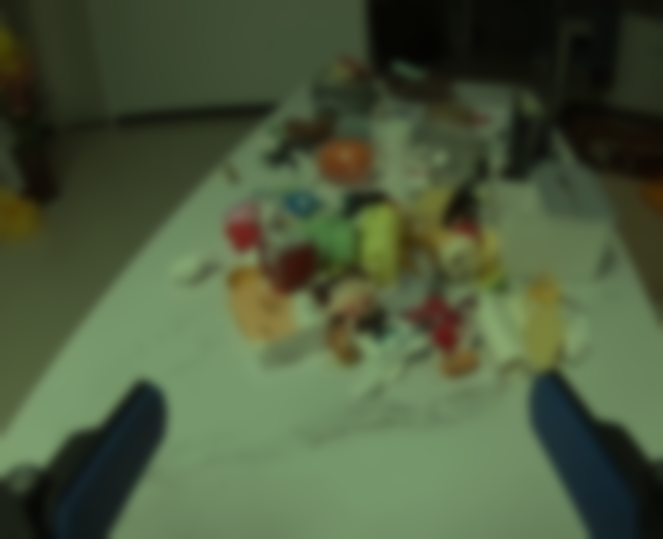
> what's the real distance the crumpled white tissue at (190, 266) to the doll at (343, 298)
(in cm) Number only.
24.3
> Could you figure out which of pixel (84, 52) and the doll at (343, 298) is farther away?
pixel (84, 52)
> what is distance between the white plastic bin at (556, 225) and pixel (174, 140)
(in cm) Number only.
323.4
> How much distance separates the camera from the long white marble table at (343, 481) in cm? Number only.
38.5
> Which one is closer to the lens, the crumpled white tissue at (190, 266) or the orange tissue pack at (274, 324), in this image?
orange tissue pack
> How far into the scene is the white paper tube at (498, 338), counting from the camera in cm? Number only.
45.9
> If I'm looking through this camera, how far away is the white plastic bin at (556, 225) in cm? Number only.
52.5
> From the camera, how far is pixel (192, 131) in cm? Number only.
337.4
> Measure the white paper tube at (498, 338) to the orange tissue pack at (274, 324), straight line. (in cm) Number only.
24.9
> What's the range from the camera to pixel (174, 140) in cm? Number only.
323.4
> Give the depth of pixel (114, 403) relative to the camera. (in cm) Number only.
46.5
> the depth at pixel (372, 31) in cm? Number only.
313.3
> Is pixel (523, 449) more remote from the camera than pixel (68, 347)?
no
